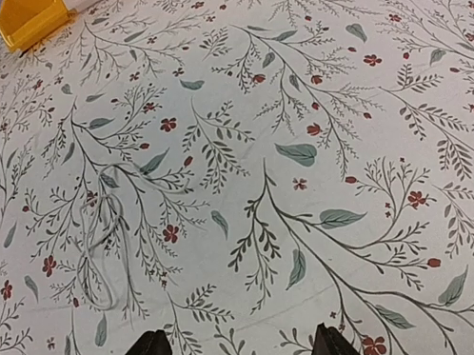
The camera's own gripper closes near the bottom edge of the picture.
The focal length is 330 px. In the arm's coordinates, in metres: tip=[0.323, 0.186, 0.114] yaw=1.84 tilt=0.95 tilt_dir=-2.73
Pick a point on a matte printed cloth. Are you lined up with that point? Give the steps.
Matte printed cloth: at (316, 118)
Spot straight below the gripper: (274, 341)
Error right in the picture ≈ 0.047 m
Error up in the picture ≈ 0.166 m
Picture right, in the arm's axes = (cos(yaw), sin(yaw)) = (cos(1.84), sin(1.84)) = (-0.266, 0.964)
Picture up, in the arm's axes = (-sin(yaw), cos(yaw)) = (-0.964, -0.266)
Move = error right × picture right + error up × picture up = 0.047 × (-0.266, 0.964) + 0.166 × (-0.964, -0.266) = (-0.173, 0.001) m
New position = tip + move = (0.323, 0.186) + (-0.173, 0.001) = (0.150, 0.187) m
Length of the move = √((-0.173)² + 0.001²) = 0.173 m
Lined up (within 0.02 m)? 0.173 ≥ 0.02, so no
